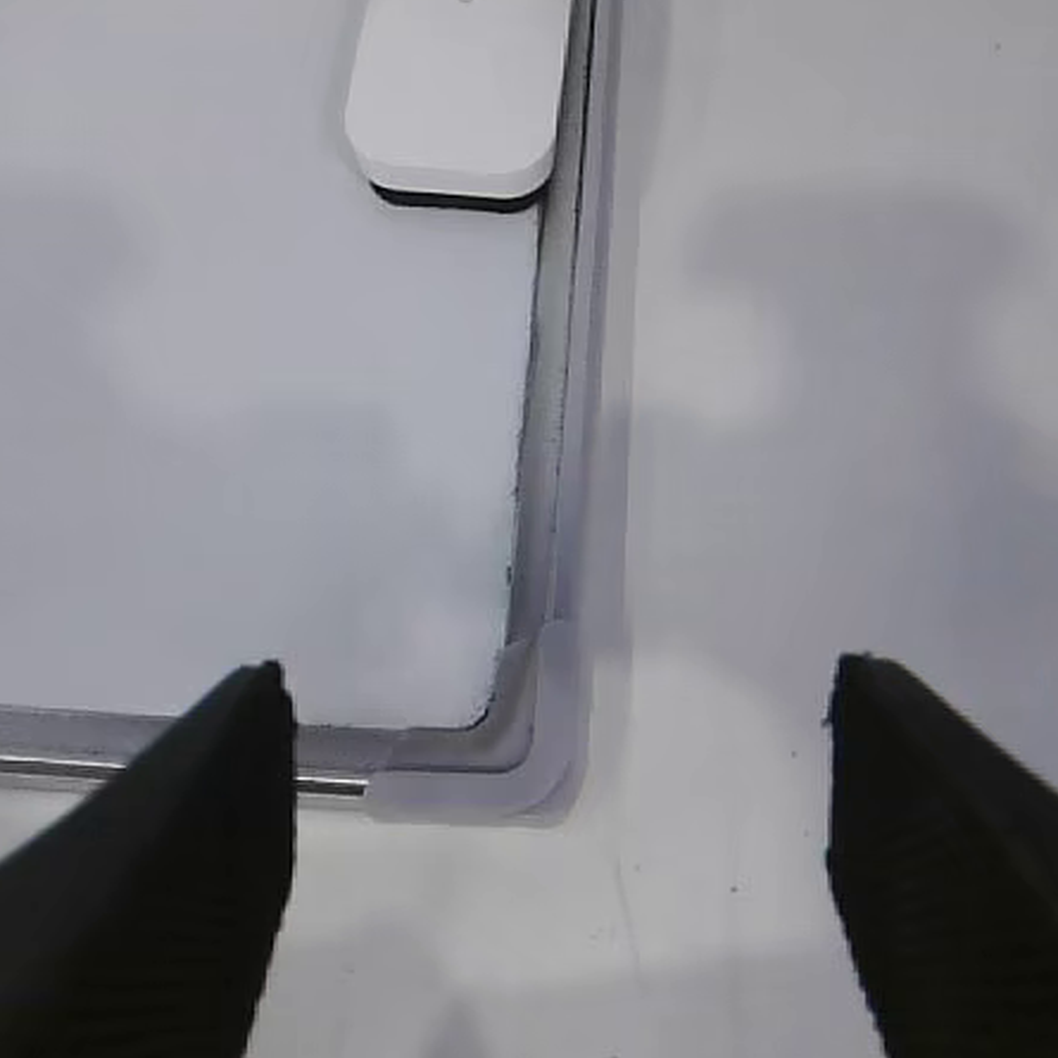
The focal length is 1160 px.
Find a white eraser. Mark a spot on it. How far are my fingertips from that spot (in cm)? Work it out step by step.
Where the fingertips would meet: pixel (557, 733), depth ~ 12.1 cm
White eraser: pixel (455, 91), depth ~ 34.4 cm
Ahead = object depth - fingertip depth = 34.4 - 12.1 = 22.3 cm
Right of the fingertips ~ -3.2 cm
Down from the fingertips ~ -14.2 cm
Distance = sqrt(ahead**2 + right**2 + down**2) = sqrt(22.3**2 + (-3.2)**2 + (-14.2)**2) = 26.6 cm
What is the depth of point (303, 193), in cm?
35.2
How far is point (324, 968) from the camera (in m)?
0.26
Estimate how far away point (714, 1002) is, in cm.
26.0
